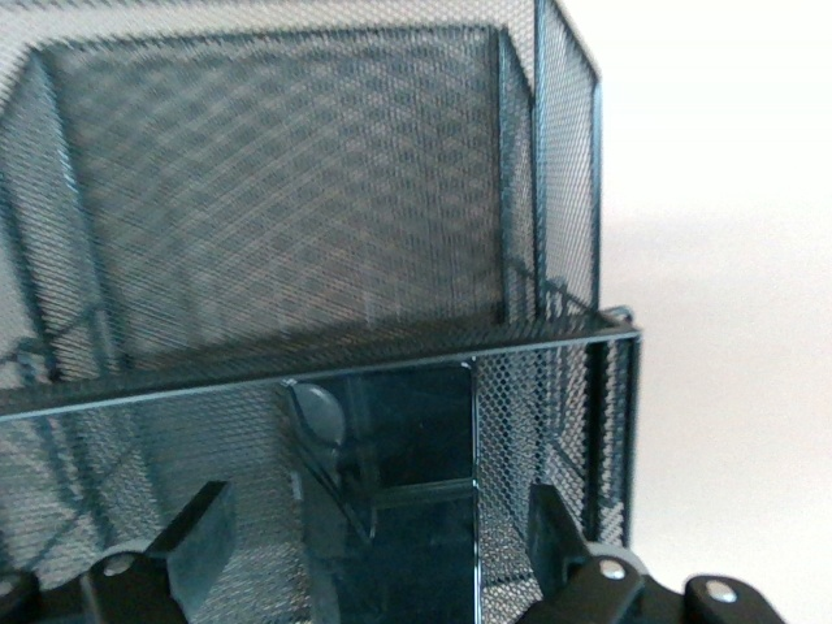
Query: does the gripper's pointing line pass within 2 centimetres of the long slim black phone @ 390,482
Reply YES or NO.
Result: YES
Query: How far does the hand have to reach forward to get level with the long slim black phone @ 390,482? (Unit: centimetres) Roughly is fine. Don't use digits.
Result: three centimetres
